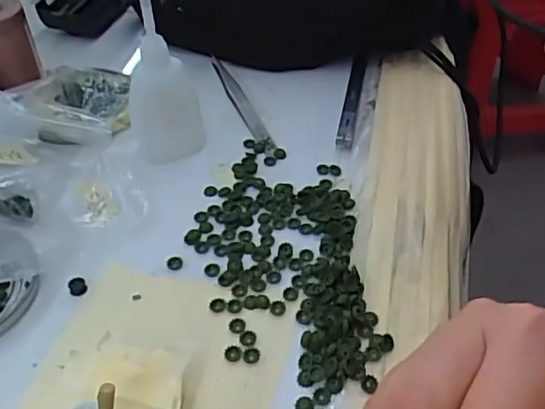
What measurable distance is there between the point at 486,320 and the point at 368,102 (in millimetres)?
277

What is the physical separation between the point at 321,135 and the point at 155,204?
125 mm

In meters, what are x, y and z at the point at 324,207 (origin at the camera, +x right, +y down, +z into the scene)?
(0.032, 0.002, 0.354)

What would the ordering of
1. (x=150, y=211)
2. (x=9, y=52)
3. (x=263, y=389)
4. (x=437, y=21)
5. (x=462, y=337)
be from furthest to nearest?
(x=437, y=21)
(x=9, y=52)
(x=150, y=211)
(x=263, y=389)
(x=462, y=337)

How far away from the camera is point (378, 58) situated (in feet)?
1.553

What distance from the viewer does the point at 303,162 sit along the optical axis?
0.390 meters

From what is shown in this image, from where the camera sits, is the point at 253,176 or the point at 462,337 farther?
the point at 253,176

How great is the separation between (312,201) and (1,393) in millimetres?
184

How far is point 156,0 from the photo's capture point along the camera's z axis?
0.489 meters

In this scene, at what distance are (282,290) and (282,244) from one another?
0.099 ft

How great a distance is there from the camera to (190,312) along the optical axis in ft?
1.020

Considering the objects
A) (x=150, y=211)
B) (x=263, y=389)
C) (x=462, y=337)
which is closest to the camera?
(x=462, y=337)

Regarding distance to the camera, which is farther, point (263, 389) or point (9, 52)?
point (9, 52)

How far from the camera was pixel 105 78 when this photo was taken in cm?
44.4

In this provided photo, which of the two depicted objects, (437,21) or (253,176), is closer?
(253,176)

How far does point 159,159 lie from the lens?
1.295ft

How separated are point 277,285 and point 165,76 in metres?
0.145

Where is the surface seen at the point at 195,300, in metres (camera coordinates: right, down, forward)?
(-0.039, 0.050, 0.316)

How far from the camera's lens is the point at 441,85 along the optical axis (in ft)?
1.494

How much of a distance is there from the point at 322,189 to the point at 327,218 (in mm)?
25

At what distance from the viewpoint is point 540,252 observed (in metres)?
1.555

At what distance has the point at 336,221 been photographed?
34.4 centimetres

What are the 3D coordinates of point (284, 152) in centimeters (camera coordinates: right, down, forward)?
(0.8, -3.5, 39.7)
